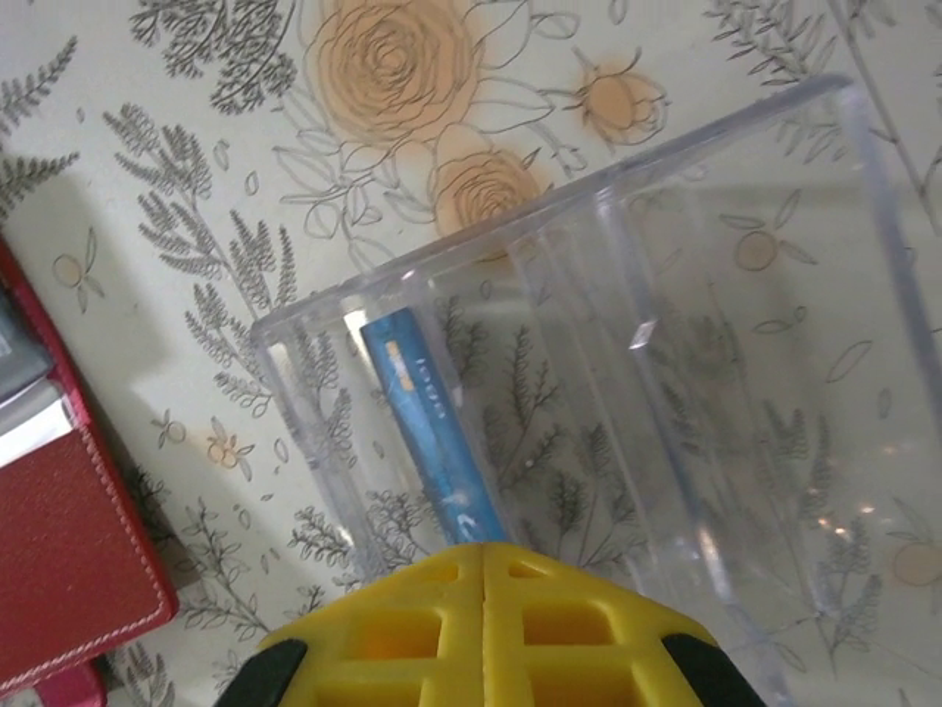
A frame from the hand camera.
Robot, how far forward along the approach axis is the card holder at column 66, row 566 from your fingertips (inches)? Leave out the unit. 1.9
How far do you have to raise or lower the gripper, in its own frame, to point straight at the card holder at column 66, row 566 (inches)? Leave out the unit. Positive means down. 1.9
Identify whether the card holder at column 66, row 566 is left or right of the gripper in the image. left
